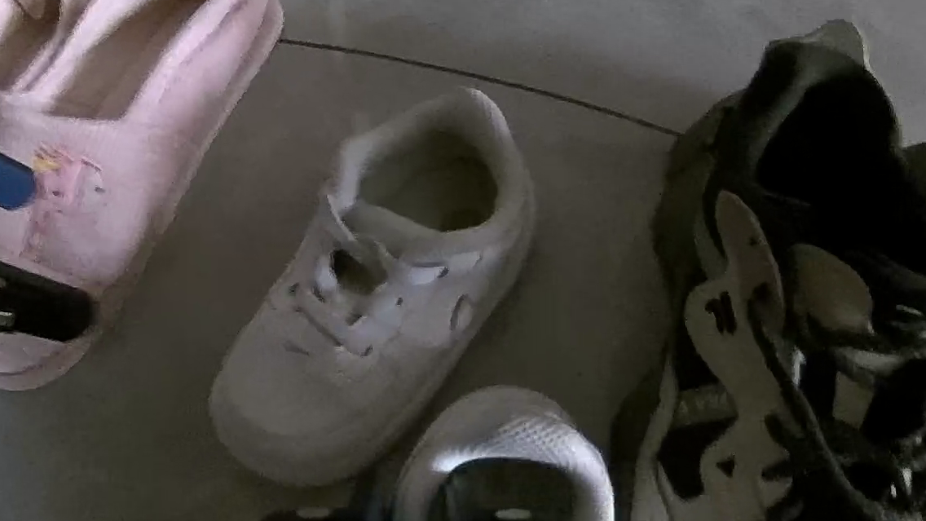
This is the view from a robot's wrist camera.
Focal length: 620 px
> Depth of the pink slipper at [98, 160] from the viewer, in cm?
21.8 cm
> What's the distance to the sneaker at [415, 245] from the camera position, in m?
0.201 m
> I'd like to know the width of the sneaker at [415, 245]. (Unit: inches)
2.8 in
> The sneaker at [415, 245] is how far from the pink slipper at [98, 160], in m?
0.139 m
